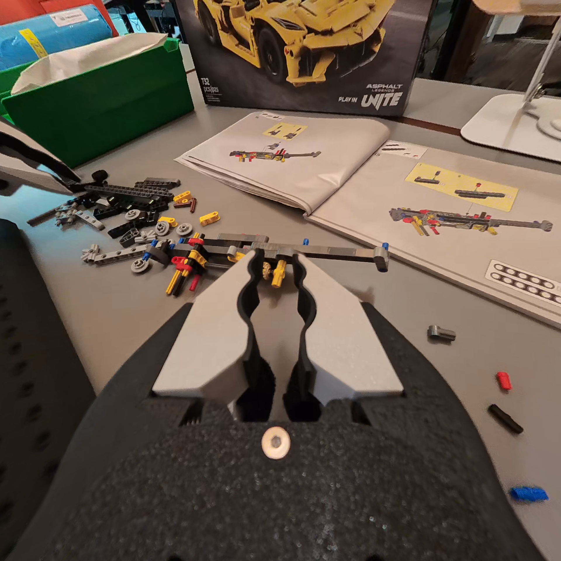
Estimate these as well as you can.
Input: Which is at less depth: the open instruction booklet at (440, 197) or point (354, 159)?
Output: The open instruction booklet at (440, 197)
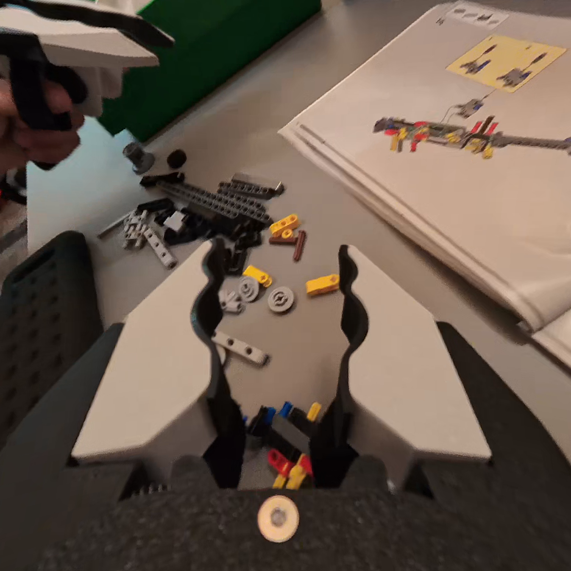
Input: Which is at less depth: point (351, 421) or point (318, 381)?
Output: Point (351, 421)
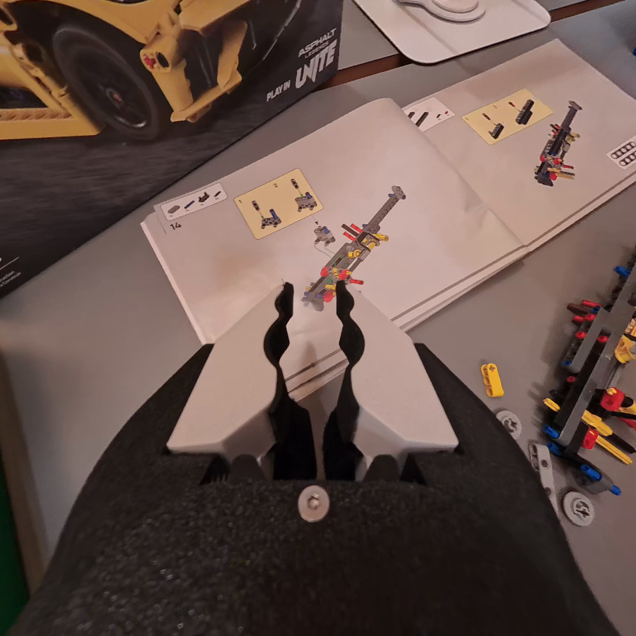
Input: Which is at less depth: point (510, 35) or point (485, 347)?
Output: Point (485, 347)
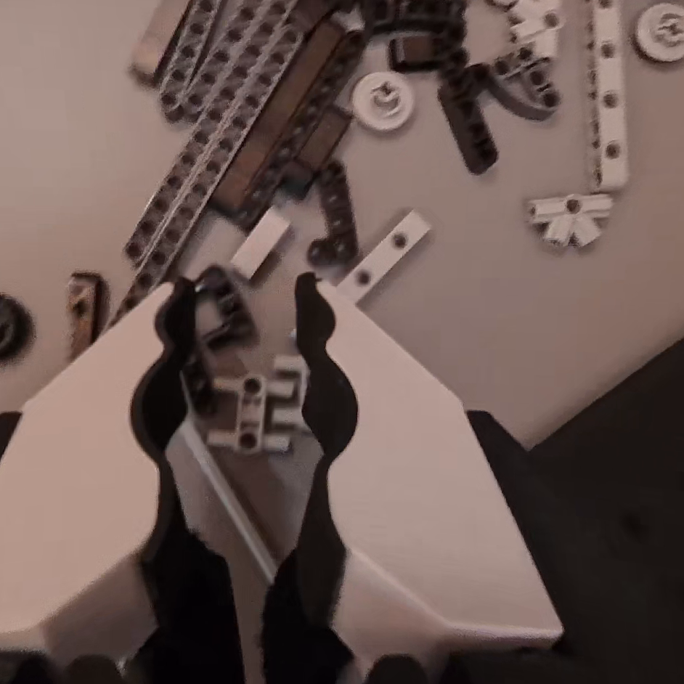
Input: Which is at less depth: point (113, 649) or point (502, 466)?
Output: Point (113, 649)
